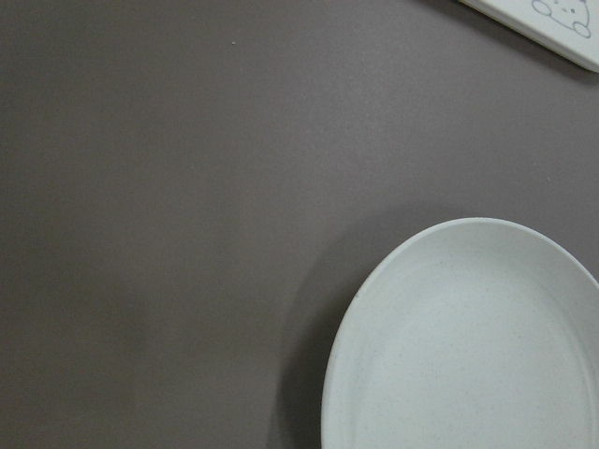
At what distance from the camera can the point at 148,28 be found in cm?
22.9

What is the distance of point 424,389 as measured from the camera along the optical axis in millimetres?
226

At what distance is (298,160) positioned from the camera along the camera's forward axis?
0.24 meters

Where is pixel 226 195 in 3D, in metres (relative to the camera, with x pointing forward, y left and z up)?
(0.221, 0.037, 0.016)

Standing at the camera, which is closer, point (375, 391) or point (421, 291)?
point (375, 391)

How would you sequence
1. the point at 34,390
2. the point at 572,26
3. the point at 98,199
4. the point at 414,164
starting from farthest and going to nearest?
1. the point at 572,26
2. the point at 414,164
3. the point at 98,199
4. the point at 34,390

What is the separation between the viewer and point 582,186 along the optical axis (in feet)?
1.01

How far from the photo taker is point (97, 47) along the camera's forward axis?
0.716ft

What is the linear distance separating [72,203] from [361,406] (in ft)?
0.54

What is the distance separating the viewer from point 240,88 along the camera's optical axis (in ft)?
0.78

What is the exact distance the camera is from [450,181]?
0.884 ft

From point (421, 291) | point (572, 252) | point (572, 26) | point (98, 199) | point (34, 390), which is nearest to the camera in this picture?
point (34, 390)

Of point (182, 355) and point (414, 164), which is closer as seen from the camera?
point (182, 355)

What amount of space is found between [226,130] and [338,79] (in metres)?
0.08

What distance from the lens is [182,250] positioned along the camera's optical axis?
0.21 metres

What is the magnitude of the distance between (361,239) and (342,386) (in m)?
0.08

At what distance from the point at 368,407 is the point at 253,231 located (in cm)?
10.3

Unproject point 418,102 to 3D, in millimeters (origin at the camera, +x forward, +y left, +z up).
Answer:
(276, -75, 79)

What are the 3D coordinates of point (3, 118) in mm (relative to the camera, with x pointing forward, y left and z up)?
(196, 134, 49)

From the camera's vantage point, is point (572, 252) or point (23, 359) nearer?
point (23, 359)

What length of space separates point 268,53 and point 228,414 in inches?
7.56

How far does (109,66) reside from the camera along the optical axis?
0.713 ft

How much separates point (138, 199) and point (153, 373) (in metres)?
0.08
